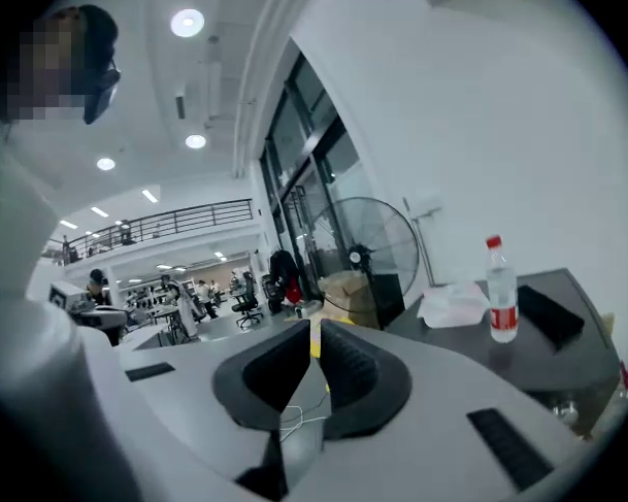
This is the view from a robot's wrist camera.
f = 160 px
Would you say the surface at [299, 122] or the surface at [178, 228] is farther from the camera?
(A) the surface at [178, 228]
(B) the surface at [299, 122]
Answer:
A
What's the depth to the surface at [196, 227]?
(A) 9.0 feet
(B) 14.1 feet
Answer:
B
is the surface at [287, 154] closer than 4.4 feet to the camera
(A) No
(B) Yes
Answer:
A
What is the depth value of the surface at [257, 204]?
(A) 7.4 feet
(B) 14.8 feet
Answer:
B
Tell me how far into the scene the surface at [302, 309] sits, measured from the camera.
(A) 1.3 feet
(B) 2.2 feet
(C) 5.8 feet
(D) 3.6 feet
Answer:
C
